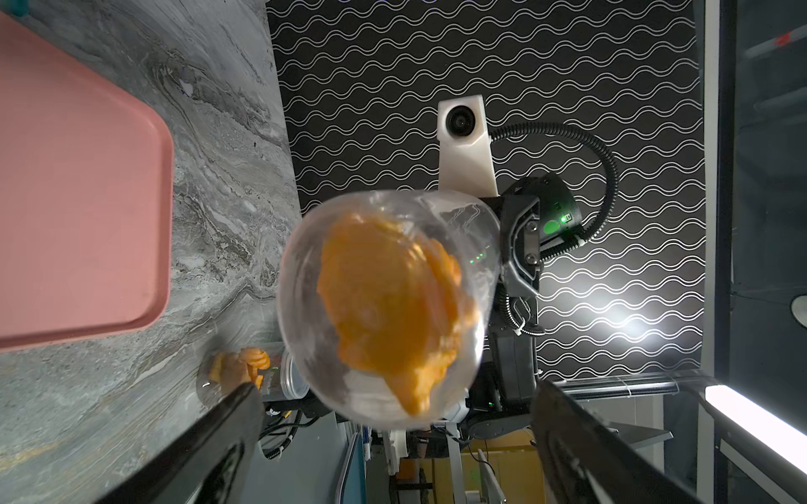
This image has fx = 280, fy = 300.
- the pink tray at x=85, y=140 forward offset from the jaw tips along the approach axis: 19.5 cm
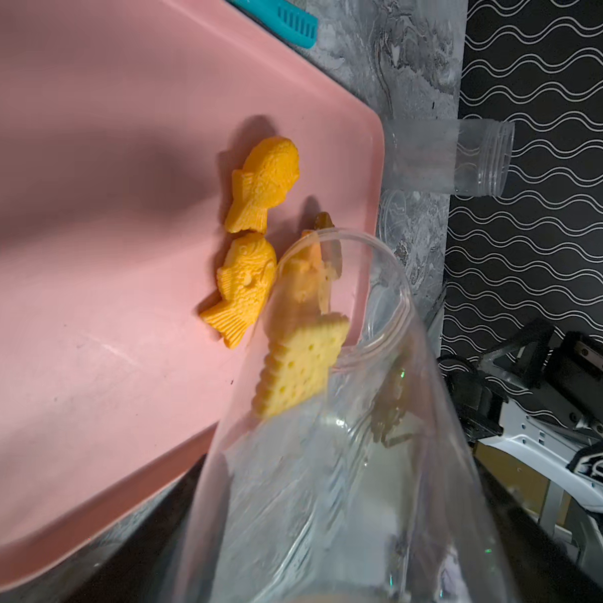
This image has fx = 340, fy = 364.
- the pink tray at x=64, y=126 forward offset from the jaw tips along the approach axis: 6.4 cm
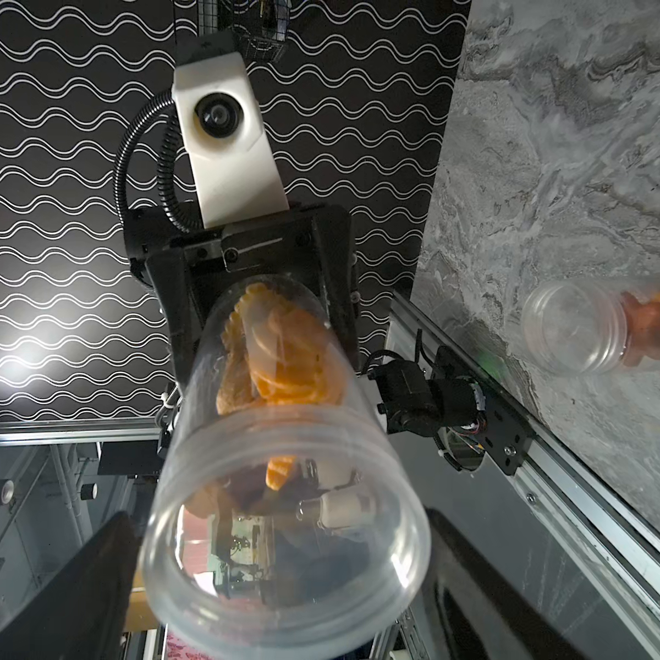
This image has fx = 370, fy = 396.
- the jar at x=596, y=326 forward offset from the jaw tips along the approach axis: 14.5 cm
